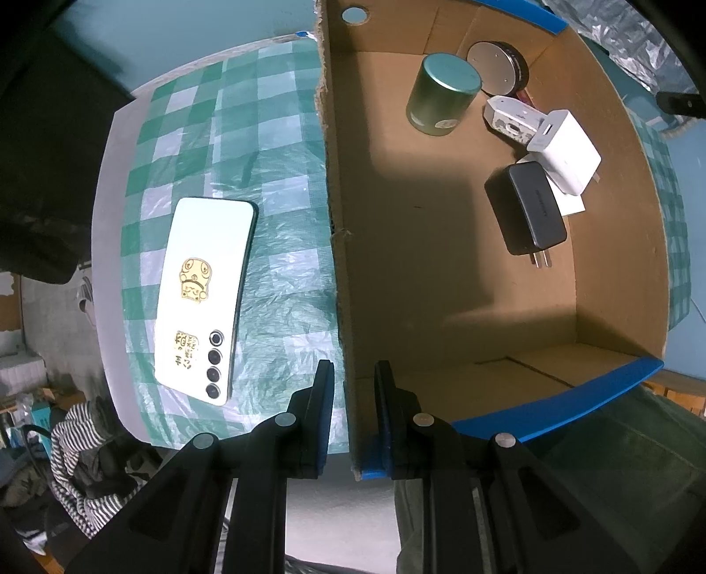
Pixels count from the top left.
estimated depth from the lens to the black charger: 0.16 m
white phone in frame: Yes
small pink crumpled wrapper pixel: Small pink crumpled wrapper not found
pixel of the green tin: (441, 99)
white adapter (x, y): (512, 119)
